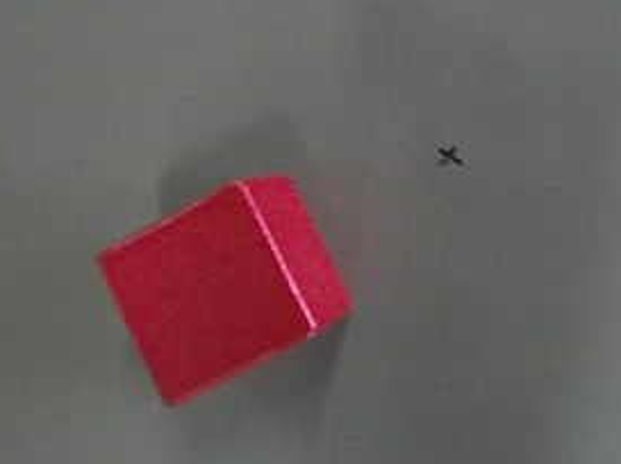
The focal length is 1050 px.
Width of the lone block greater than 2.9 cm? Yes
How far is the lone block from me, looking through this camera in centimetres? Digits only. 29.5
